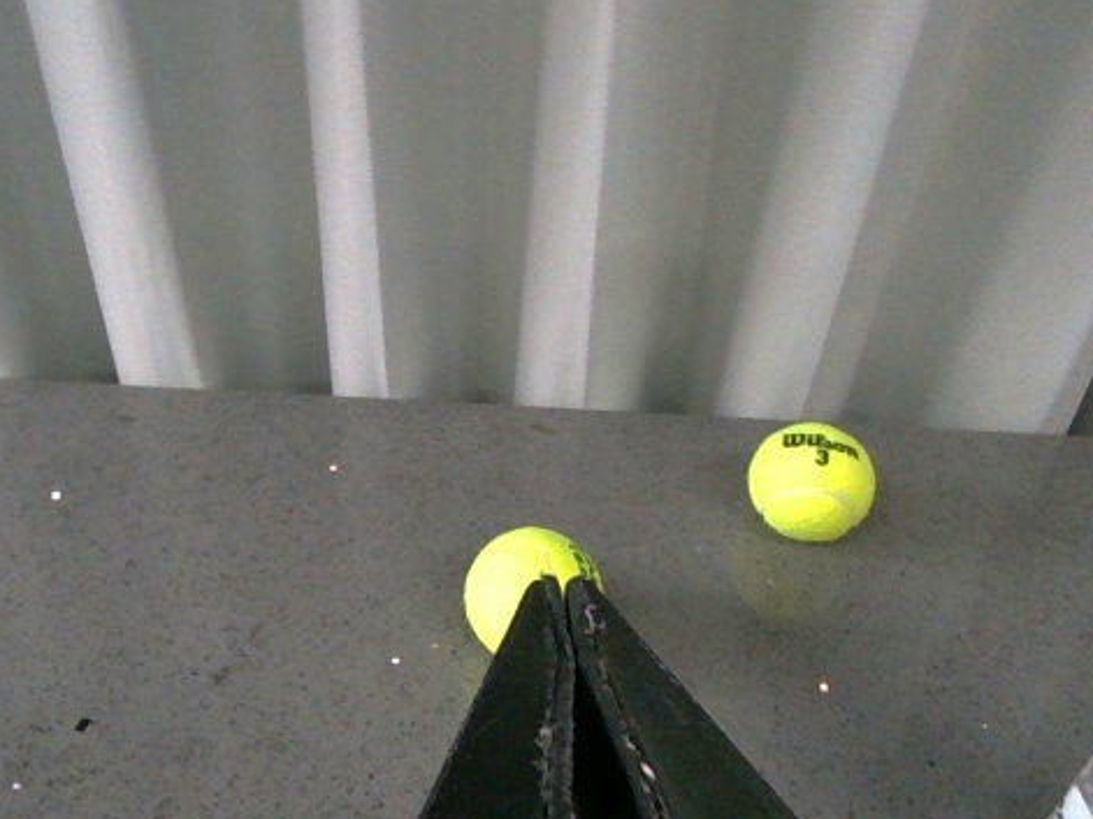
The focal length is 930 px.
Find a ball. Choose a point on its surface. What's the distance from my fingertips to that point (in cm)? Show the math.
Where the fingertips would meet: pixel (539, 614), depth ≈ 10.2 cm
Ball: pixel (813, 481), depth ≈ 51.3 cm
Ahead = object depth - fingertip depth = 51.3 - 10.2 = 41.1 cm
Right of the fingertips ≈ 18.8 cm
Down from the fingertips ≈ 1.3 cm
Total distance = √(ahead² + right² + down²) = √(41.1² + 18.8² + 1.3²) = 45.2 cm
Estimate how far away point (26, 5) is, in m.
0.520
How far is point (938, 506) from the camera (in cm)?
58.4
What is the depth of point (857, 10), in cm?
49.4
